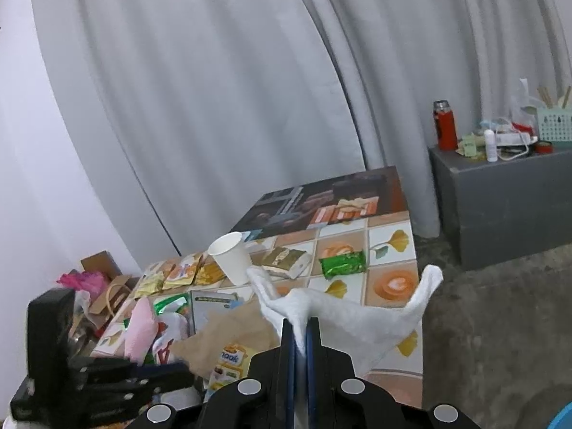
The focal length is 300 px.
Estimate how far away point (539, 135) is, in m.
0.732
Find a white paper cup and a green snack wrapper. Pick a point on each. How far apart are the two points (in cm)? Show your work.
White paper cup: at (228, 250), depth ≈ 51.9 cm
Green snack wrapper: at (350, 263), depth ≈ 47.1 cm
Difference across the image ≈ 21.1 cm
Depth difference = 51.9 - 47.1 = 4.8 cm
Distance = sqrt(difference across the image^2 + depth difference^2) = sqrt(21.1^2 + 4.8^2) = 21.6 cm
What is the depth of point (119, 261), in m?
1.276
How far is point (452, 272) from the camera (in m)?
1.036
